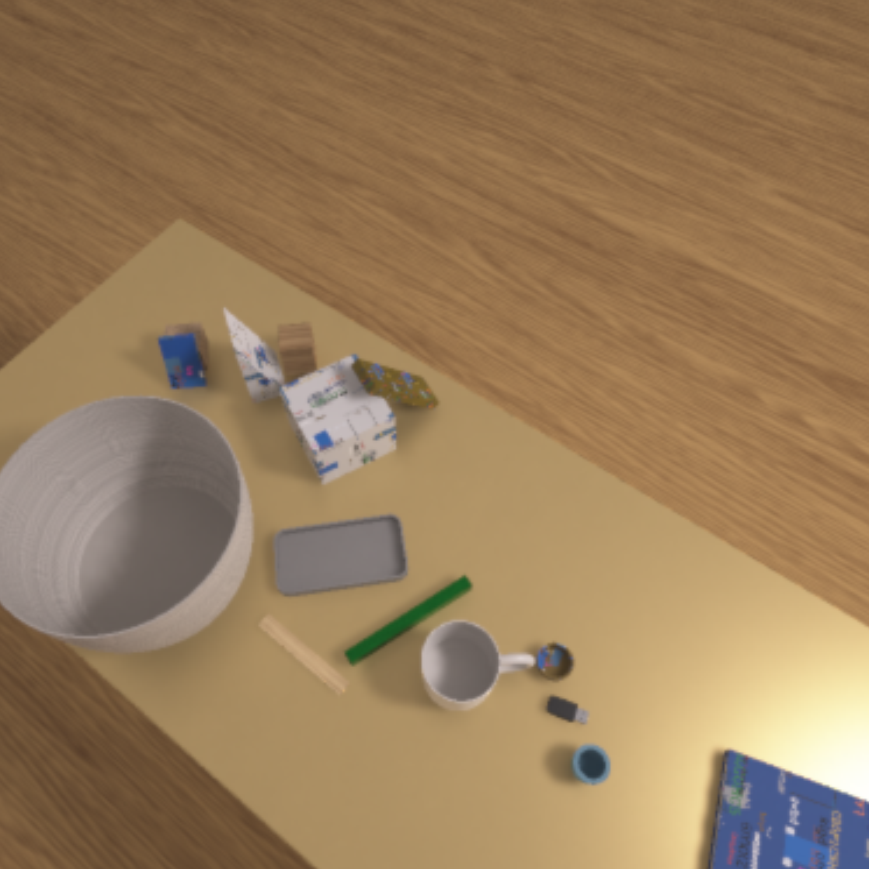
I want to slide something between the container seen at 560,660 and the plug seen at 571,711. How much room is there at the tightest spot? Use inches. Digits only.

0.5

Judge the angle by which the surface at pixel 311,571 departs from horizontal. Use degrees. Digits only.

1

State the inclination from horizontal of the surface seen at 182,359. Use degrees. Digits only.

65

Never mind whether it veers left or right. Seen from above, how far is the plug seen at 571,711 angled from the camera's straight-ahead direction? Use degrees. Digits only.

73

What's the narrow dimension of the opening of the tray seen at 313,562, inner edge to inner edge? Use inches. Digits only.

2.7

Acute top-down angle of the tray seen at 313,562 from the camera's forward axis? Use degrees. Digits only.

78

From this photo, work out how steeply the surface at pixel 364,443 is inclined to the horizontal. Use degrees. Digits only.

89

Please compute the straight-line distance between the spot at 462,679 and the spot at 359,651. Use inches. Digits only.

4.2

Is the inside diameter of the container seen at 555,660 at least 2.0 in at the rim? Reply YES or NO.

NO

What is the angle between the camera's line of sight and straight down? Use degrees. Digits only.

28

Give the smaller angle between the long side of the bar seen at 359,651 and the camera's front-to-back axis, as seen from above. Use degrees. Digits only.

54

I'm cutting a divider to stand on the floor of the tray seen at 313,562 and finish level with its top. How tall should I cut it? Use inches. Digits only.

0.4

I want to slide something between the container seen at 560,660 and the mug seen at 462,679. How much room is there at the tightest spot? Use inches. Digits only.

0.5

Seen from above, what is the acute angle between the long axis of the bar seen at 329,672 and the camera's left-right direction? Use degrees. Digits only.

37

